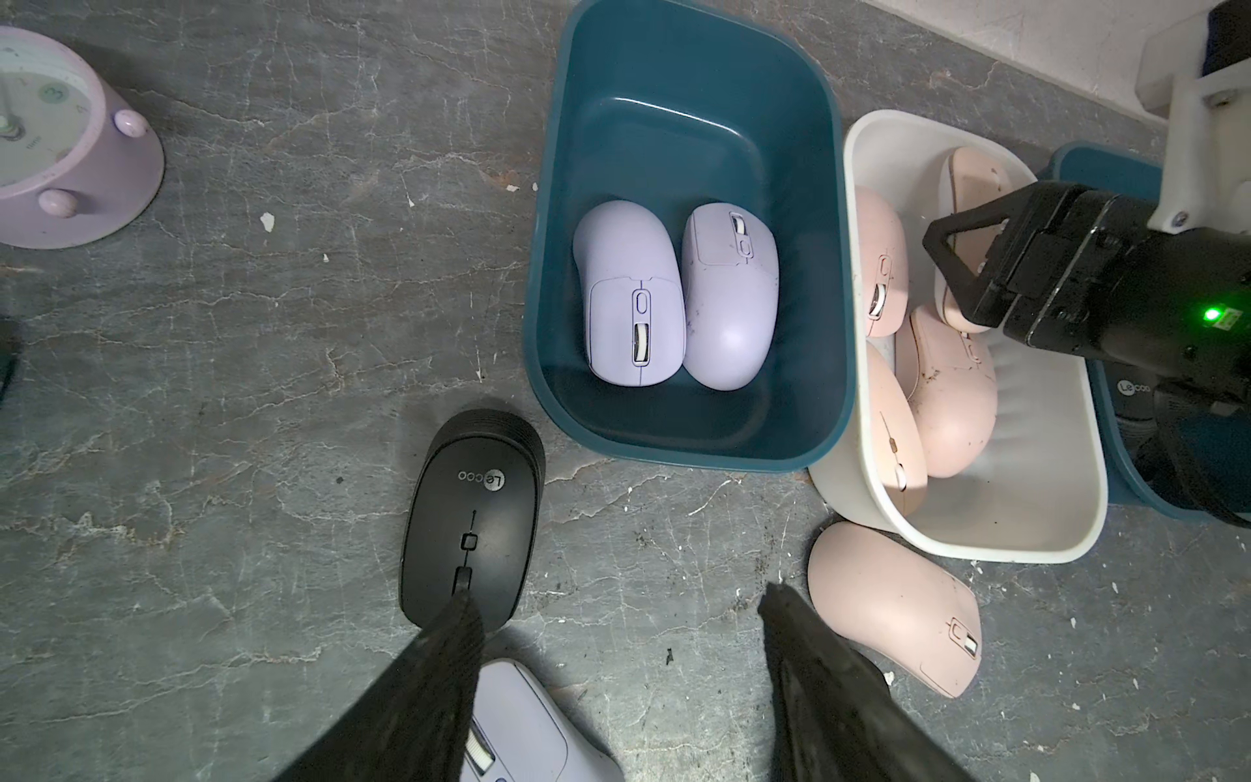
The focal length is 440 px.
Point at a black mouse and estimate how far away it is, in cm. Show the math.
Position in the image: (479, 484)
Edges: (411, 510), (534, 532)
Size in pixels = sqrt((534 - 411)**2 + (532 - 510)**2) = 125 px
Real size ~ 5.6 cm
Distance from the camera = focal length * real size / size in pixels = 440 * 5.6 / 125 = 19.7 cm
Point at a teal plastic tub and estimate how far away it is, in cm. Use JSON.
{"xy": [692, 107], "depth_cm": 30.5}
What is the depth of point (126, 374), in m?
0.206
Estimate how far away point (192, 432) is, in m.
0.207
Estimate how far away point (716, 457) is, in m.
0.194
